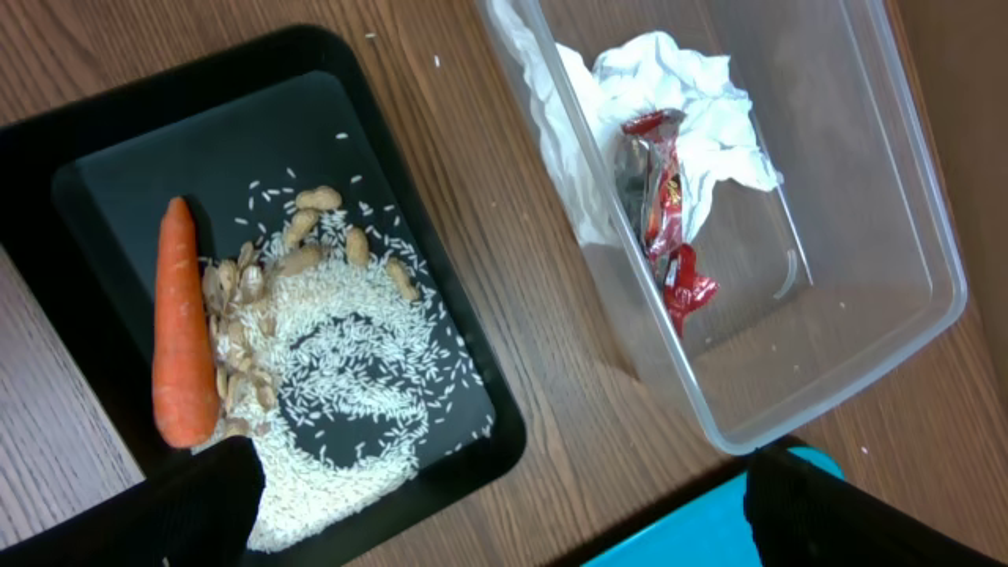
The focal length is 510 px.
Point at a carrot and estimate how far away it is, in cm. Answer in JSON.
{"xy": [183, 377], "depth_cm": 26.8}
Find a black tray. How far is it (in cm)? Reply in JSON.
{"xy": [88, 277], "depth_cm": 27.4}
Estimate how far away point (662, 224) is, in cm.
29.7
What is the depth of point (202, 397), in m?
0.27
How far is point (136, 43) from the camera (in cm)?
27.5
